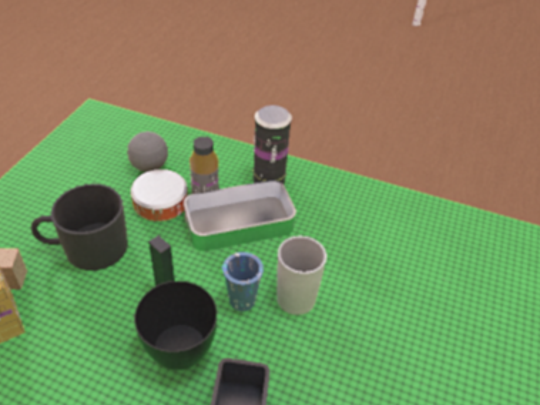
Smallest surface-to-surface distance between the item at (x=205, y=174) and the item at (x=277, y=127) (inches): 2.3
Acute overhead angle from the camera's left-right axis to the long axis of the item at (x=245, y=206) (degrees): 17
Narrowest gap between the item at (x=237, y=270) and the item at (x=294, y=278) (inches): 0.7
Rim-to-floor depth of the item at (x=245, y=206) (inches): 1.3
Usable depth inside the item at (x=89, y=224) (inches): 3.0
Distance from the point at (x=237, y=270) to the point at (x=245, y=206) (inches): 6.4
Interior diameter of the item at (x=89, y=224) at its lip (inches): 3.5
